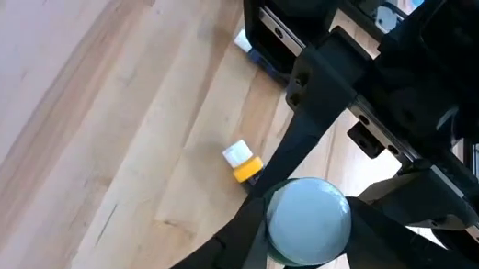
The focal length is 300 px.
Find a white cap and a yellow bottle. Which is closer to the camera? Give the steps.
White cap: at (294, 252), depth ~ 9.3 cm
Yellow bottle: at (241, 160), depth ~ 31.6 cm
Depths: 9.3 < 31.6
Closer to the camera: white cap
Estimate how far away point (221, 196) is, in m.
0.323
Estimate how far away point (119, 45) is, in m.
0.297
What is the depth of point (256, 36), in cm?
16.7
